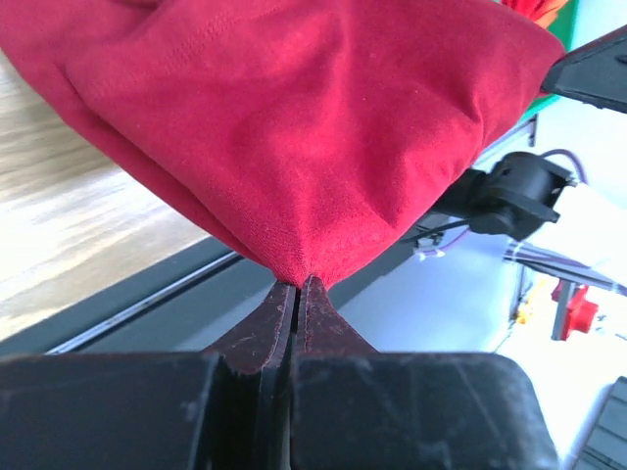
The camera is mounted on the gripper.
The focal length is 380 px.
Depth of the spot at (238,244) from the viewer? A rough figure will do. Say it as you would aloud.

fifteen centimetres

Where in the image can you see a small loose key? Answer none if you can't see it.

none

Locate any cloth with one point. Answer none if you can't see it.

(294,127)

Where along the depth axis is the spot at (490,57), counting from the camera? A rough figure will do. Say it as you would aloud.

twenty centimetres

